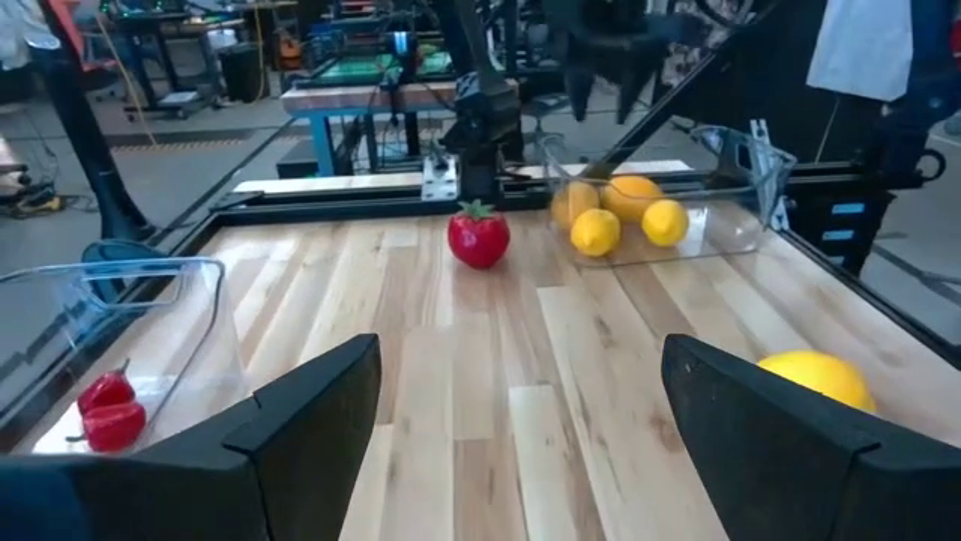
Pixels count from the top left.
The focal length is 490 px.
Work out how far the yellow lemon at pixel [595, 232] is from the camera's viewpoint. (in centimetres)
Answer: 53.4
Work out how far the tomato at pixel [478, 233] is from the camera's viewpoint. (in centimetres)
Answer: 51.8
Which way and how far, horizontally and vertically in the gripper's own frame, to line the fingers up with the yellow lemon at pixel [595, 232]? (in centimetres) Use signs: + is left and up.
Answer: -11.1, -8.3
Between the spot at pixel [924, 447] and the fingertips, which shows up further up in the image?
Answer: the fingertips
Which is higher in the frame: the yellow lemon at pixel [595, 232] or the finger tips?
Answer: the yellow lemon at pixel [595, 232]
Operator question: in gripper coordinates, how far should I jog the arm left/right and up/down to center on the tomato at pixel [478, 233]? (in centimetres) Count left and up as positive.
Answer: 1.7, -8.1
